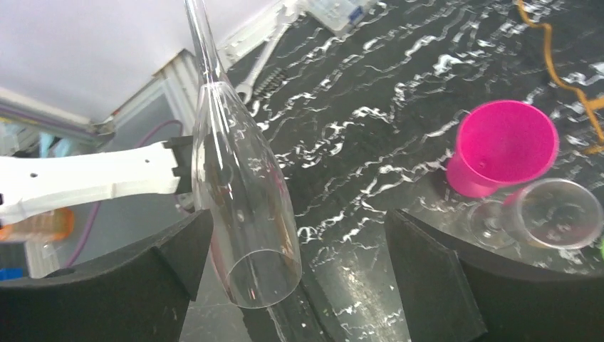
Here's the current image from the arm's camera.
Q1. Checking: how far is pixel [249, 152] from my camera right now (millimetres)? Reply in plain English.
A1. The estimated depth of pixel [249, 152] from the camera is 155 mm.

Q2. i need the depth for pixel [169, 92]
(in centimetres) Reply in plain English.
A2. Measured from the camera, pixel [169, 92] is 67.6 cm away.

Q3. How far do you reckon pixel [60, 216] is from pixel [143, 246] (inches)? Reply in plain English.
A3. The real-world distance between pixel [60, 216] and pixel [143, 246] is approximately 30.1 in.

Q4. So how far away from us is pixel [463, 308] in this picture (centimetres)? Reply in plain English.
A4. The range from the camera to pixel [463, 308] is 7.7 cm.

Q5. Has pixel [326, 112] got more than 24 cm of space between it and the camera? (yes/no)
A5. Yes

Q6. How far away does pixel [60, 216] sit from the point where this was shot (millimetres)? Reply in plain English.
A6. Pixel [60, 216] has a depth from the camera of 678 mm.

